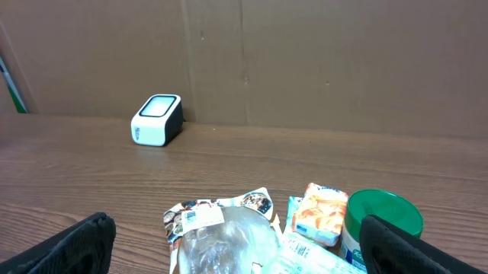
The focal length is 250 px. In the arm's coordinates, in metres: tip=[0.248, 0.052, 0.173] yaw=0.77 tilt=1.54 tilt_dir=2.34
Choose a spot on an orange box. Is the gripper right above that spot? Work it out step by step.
Orange box: at (321, 213)
Where the gripper would land: below the picture
Gap right in the picture ≈ 0.085 m
Gap up in the picture ≈ 0.148 m
Picture right, in the arm's axes = (cos(yaw), sin(yaw)) = (cos(0.77), sin(0.77)) = (0.718, 0.696)
Picture up, in the arm's axes = (-sin(yaw), cos(yaw)) = (-0.696, 0.718)
Move = gap right × picture right + gap up × picture up = 0.085 × (0.718, 0.696) + 0.148 × (-0.696, 0.718) = (-0.042, 0.165) m
Goal = tip + move = (0.248, 0.052) + (-0.042, 0.165) = (0.206, 0.217) m
Distance to move = √((-0.042)² + 0.165²) = 0.170 m
Lined up (within 0.02 m)? 0.170 ≥ 0.02, so no
